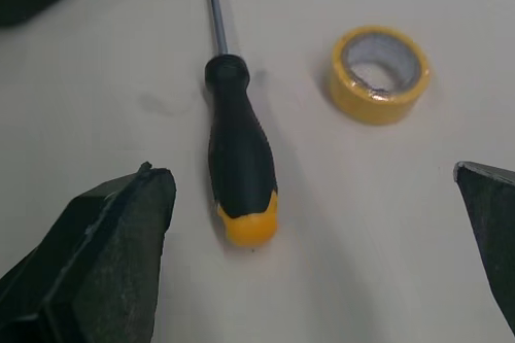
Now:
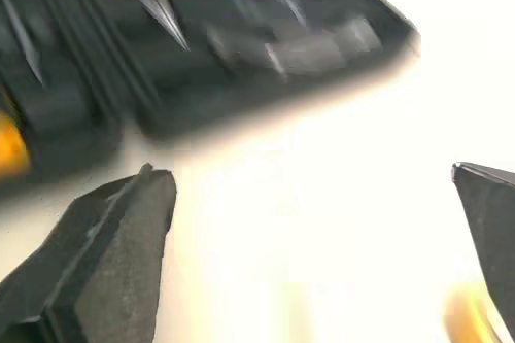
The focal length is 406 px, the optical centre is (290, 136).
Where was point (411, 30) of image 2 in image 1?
out of view
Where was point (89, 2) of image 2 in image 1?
out of view
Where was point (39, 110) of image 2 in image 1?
out of view
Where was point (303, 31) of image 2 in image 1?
out of view
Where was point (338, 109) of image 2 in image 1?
out of view
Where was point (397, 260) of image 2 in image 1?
[271, 60]
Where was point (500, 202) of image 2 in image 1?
on the gripper
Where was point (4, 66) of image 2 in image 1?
out of view
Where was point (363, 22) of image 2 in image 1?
out of view
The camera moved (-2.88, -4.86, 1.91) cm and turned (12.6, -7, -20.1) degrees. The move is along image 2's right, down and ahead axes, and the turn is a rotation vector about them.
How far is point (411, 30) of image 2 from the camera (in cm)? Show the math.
In image 1: out of view, so can't triangulate
Estimated depth: about 27.2 cm
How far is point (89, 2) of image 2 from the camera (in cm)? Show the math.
In image 1: out of view, so can't triangulate
Estimated depth: about 23.4 cm
